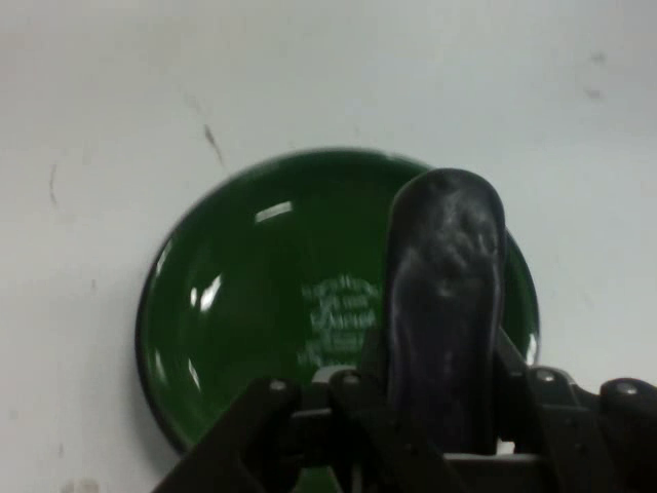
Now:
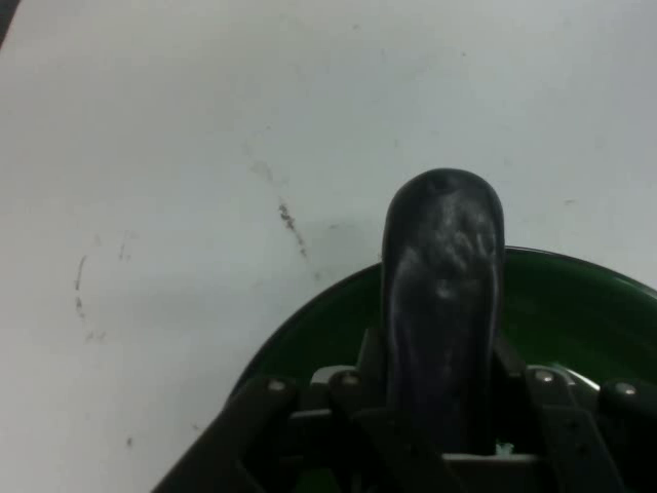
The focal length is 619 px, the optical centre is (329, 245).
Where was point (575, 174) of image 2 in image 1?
[417, 107]
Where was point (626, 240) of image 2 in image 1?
[444, 151]
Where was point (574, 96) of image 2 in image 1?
[424, 53]
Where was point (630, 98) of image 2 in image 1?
[463, 55]
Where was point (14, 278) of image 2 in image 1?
[2, 179]
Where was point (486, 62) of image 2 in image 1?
[364, 26]
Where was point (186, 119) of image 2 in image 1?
[133, 64]
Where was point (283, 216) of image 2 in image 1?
[205, 135]
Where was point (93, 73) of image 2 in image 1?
[58, 28]
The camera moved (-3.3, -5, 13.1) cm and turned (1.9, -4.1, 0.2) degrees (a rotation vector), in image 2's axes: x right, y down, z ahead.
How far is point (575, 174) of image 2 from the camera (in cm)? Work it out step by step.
Match in image 1: (417, 107)
Lens distortion: small
Corrected for the turn = (417, 107) rotated by (-1.9, 4.1, -0.2) degrees = (462, 126)
Parallax in x = 462 - 575 = -113 px
Pixels from centre = 462 - 329 = 133 px
Depth = (focal length · move right - pixels from centre · move ahead) / parallax = (619 · (-3.3) - 133 · 13.1) / (-113) = (-2042.7 - 1742.3) / (-113) = -3785 / (-113) = 33.5 cm
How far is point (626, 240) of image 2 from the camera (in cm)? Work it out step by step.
Match in image 1: (444, 151)
Lens distortion: small
Corrected for the turn = (444, 151) rotated by (-1.9, 4.1, -0.2) degrees = (490, 170)
Parallax in x = 490 - 626 = -136 px
Pixels from centre = 490 - 329 = 161 px
Depth = (focal length · move right - pixels from centre · move ahead) / parallax = (619 · (-3.3) - 161 · 13.1) / (-136) = (-2042.7 - 2109.1) / (-136) = -4151.8 / (-136) = 30.5 cm
